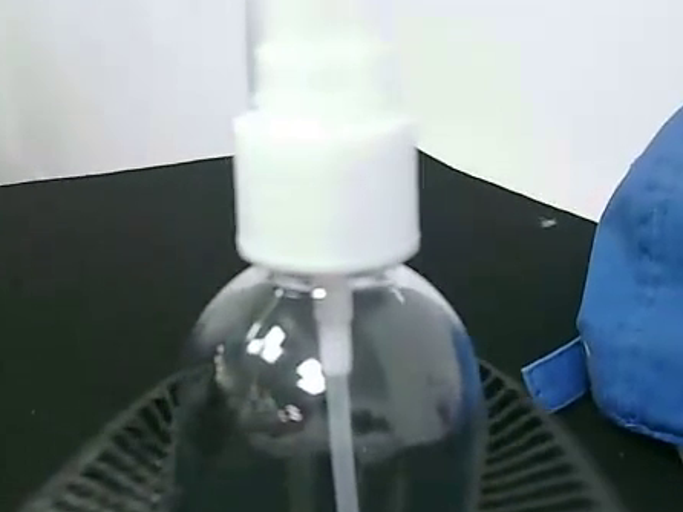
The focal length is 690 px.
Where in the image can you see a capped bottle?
(281, 431)

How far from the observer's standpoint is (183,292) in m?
0.273

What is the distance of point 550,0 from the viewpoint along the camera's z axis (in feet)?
1.428

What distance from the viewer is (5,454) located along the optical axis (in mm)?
190

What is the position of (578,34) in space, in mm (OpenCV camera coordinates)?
(144, -135, 430)

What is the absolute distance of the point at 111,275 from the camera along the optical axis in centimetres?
27.8

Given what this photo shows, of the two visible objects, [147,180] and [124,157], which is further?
[124,157]

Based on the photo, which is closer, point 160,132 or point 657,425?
point 657,425

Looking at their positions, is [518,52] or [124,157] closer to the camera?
[518,52]

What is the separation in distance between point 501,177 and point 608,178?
0.076 meters

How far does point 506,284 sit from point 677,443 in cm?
12.2

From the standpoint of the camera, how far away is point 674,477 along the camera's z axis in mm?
202

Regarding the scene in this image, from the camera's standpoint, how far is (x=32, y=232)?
301 millimetres

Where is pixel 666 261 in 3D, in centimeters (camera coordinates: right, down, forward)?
(9.9, 0.2, 21.7)

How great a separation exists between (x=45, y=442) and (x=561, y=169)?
0.368 m

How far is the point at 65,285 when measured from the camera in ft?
0.878

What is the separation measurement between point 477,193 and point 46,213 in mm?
232

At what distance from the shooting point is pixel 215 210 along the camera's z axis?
340 millimetres
